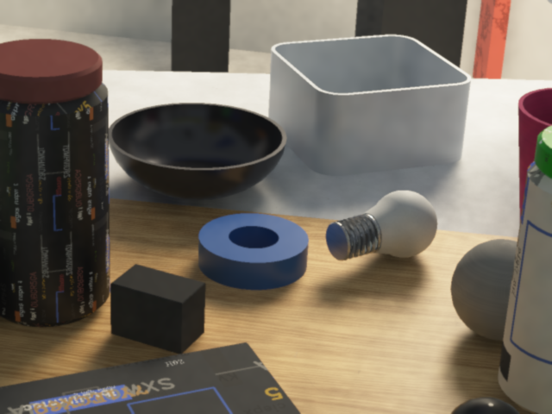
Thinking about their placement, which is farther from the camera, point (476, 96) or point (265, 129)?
point (476, 96)

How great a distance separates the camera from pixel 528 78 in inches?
153.13

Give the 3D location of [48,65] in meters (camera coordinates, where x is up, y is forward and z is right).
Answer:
(0.076, 0.682, -0.122)

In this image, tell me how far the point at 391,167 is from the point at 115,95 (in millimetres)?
261

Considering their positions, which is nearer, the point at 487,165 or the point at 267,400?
the point at 267,400

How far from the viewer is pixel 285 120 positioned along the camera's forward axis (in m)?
0.994

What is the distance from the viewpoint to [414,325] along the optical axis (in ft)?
2.466

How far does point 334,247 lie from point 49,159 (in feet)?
0.673

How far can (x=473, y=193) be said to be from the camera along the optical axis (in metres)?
0.931

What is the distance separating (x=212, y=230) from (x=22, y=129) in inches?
6.92

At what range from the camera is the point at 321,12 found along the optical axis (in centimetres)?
392.9

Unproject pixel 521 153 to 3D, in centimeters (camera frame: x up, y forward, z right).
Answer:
(3.5, 83.5, 16.1)

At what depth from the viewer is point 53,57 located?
0.694m

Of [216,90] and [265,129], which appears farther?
[216,90]

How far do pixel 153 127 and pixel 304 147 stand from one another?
0.114 m

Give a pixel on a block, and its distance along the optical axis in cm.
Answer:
(157,308), 70.4 cm

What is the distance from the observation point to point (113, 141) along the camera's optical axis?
0.884 m

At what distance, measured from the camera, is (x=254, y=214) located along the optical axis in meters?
0.835
